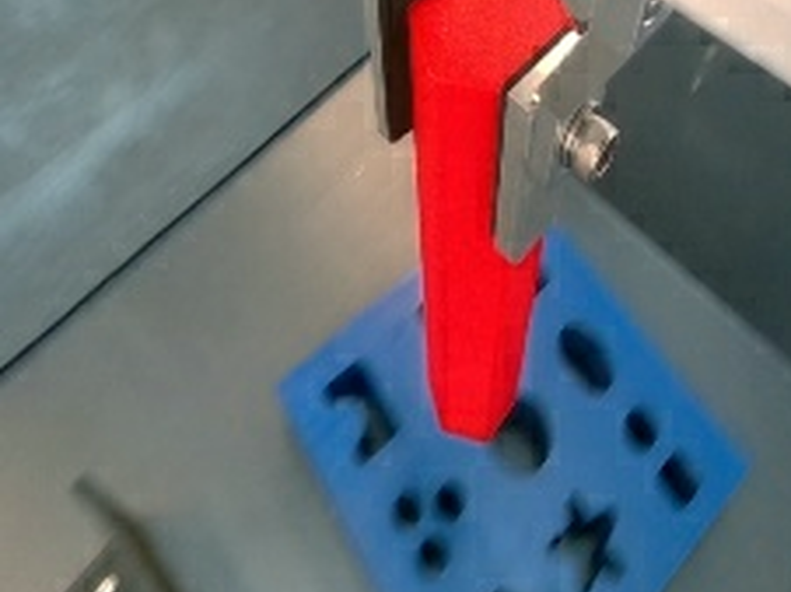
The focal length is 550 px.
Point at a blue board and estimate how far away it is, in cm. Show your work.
Pixel: (512, 572)
Edges: (375, 587), (660, 354)
Size in the image = √((660 - 375)² + (587 - 354)²) = 368 px
Real size ≈ 22.8 cm
Depth = focal length · real size / size in the image = 550 · 22.8 / 368 = 34.1 cm
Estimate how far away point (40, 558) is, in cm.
37.3
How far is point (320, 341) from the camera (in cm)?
44.7
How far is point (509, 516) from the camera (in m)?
0.34
